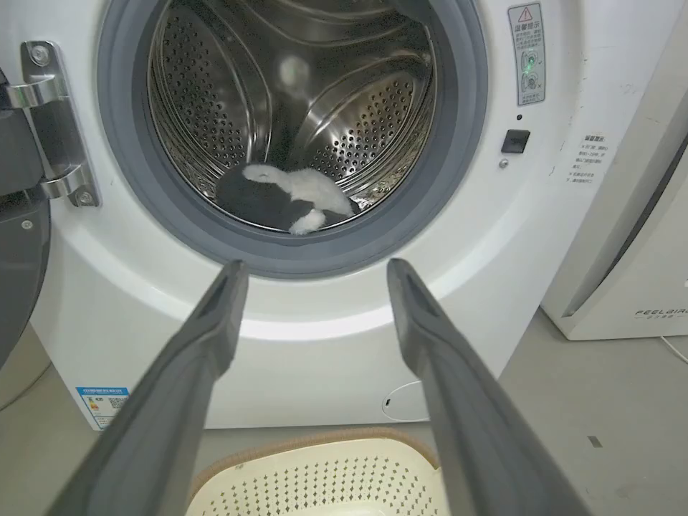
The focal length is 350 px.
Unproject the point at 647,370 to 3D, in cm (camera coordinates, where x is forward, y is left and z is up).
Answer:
(77.4, -65.3, -24.2)

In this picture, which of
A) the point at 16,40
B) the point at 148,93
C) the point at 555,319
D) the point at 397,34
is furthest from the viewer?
the point at 555,319

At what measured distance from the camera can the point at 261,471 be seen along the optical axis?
0.413 metres

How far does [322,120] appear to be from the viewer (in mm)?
687

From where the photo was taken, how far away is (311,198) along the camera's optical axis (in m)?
0.504

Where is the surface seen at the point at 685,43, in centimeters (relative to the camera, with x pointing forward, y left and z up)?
(52.2, -52.1, 32.8)

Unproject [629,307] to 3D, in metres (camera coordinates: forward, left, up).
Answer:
(0.752, -0.595, -0.103)

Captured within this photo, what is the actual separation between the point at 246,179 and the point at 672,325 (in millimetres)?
981

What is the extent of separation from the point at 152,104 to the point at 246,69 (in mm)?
326

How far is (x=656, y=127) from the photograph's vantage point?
0.583m

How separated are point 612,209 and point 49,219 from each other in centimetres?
86.1

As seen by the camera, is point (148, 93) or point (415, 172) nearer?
point (148, 93)

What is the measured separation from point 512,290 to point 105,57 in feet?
1.547

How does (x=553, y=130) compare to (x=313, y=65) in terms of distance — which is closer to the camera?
(x=553, y=130)

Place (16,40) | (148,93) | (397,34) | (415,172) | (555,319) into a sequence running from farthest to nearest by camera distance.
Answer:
(555,319)
(397,34)
(415,172)
(148,93)
(16,40)

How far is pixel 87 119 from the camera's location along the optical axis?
11.27 inches

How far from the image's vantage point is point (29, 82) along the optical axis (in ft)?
0.843

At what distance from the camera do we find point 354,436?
0.429m

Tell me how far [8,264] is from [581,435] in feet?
2.770

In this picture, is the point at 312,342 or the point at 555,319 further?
the point at 555,319

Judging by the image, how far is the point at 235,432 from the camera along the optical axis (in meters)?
0.557

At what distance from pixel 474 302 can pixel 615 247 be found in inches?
17.93

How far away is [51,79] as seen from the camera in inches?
10.07
